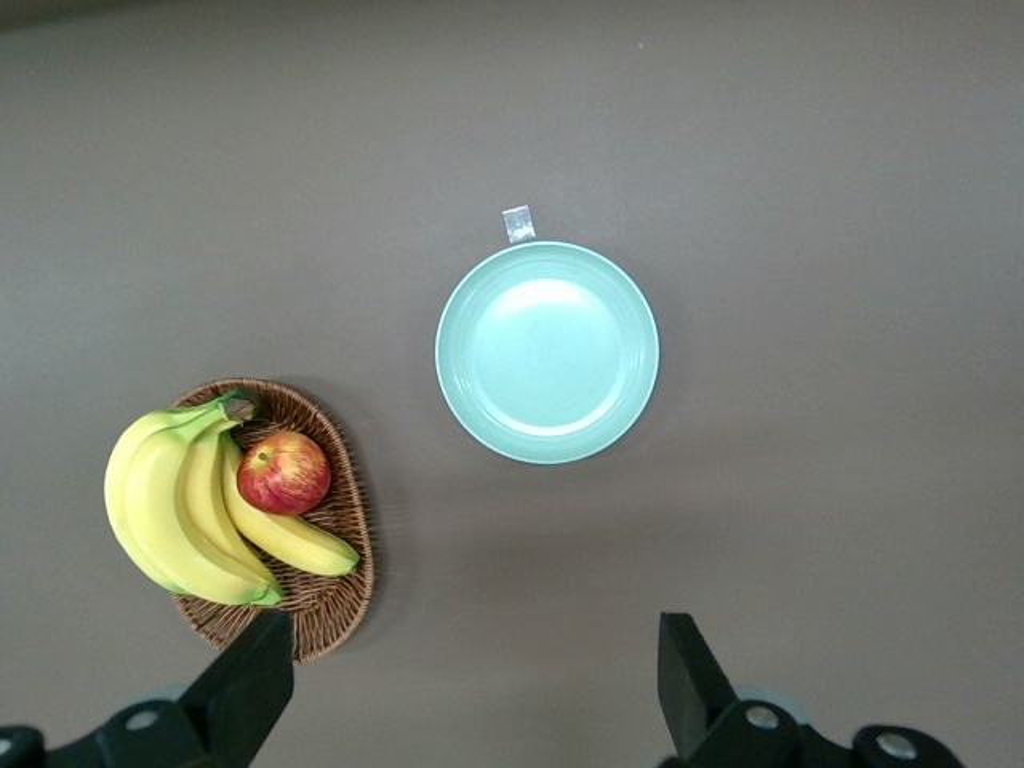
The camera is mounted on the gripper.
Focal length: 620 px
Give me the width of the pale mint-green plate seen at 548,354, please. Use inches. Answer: Around 7.8 in across.
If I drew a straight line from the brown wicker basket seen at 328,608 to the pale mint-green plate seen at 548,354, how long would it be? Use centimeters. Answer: They're about 32.6 cm apart.
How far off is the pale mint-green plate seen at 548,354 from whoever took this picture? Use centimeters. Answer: About 57.0 cm.
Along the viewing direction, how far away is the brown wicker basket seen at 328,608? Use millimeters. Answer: Close to 602 mm.
